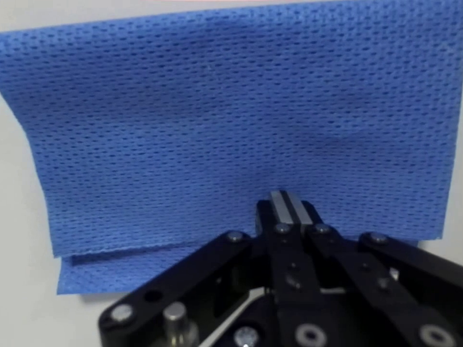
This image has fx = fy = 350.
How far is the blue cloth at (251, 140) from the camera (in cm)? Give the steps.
Real span: about 18.8 cm
Endpoints: (35, 164), (458, 118)
Apparent span = sqrt((458 - 35)^2 + (164 - 118)^2) = 425 px
Depth = focal length * real span / apparent span = 350 * 18.8 / 425 = 15.5 cm
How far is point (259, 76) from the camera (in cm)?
14.6
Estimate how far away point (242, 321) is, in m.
0.091
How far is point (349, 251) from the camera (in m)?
0.114
